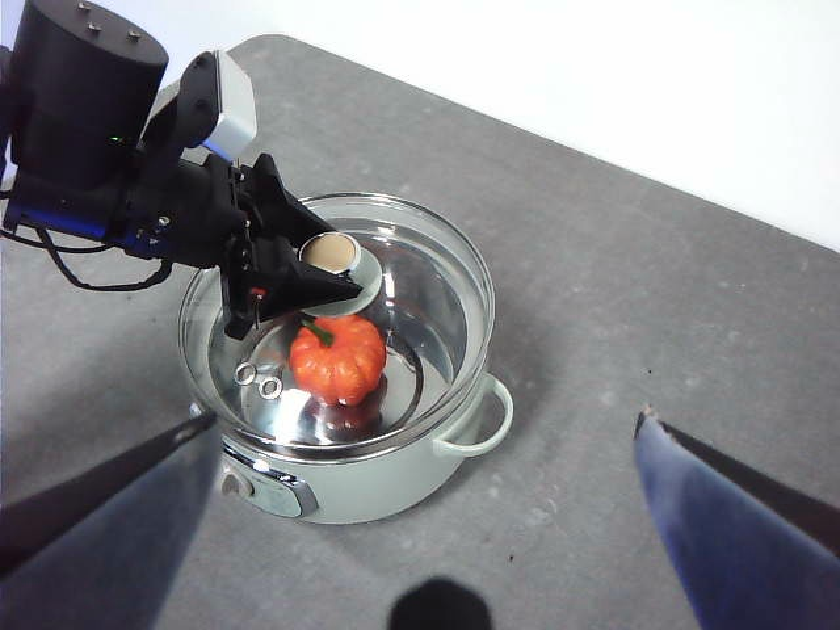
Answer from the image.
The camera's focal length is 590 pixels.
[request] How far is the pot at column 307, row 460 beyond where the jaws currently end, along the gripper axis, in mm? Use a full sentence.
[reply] The approach depth from the fingertips to the pot at column 307, row 460 is about 220 mm.
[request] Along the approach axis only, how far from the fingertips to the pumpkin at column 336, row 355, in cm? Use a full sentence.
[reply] The forward distance from the fingertips along the gripper's pointing direction to the pumpkin at column 336, row 355 is 32.3 cm.
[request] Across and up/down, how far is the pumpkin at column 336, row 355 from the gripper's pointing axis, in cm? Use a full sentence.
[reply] In the gripper's frame, pointing the fingers straight at the pumpkin at column 336, row 355 calls for a shift of 7.6 cm left and 13.5 cm down.
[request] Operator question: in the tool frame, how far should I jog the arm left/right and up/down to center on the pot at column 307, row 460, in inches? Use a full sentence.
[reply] Aligning the claw with the pot at column 307, row 460 in the gripper's frame takes 3.2 in left and 6.4 in down.
